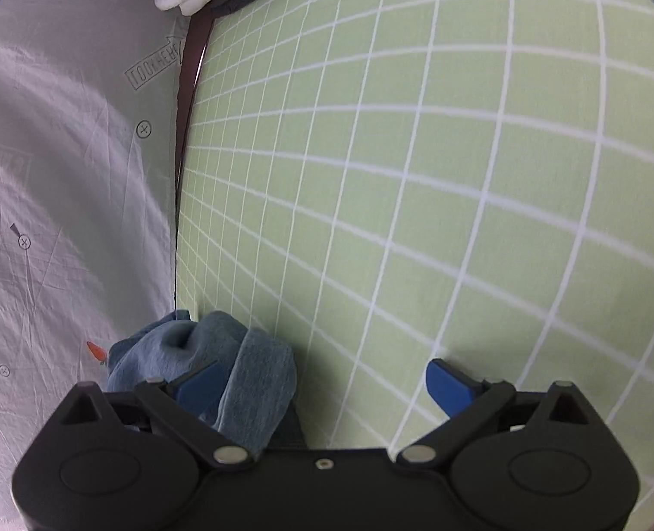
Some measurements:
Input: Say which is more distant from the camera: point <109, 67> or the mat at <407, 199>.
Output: point <109, 67>
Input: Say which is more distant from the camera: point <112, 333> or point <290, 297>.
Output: point <112, 333>
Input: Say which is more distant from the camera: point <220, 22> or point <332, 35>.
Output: point <220, 22>
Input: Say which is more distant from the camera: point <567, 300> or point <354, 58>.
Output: point <354, 58>
